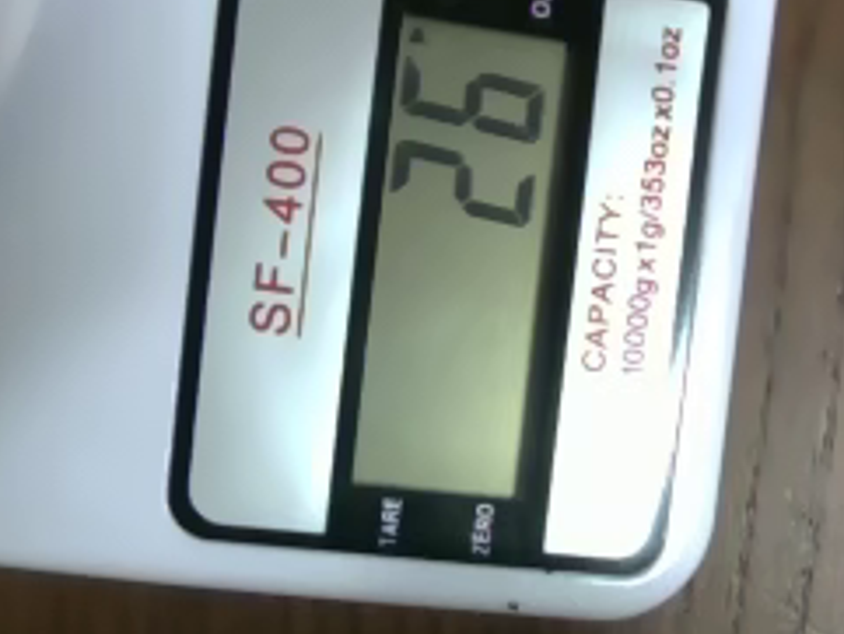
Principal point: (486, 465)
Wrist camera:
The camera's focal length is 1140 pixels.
pos of the display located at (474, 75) relative to cam, x right, y down, z forward, in cm
=> (-0.2, -4.4, 12.7)
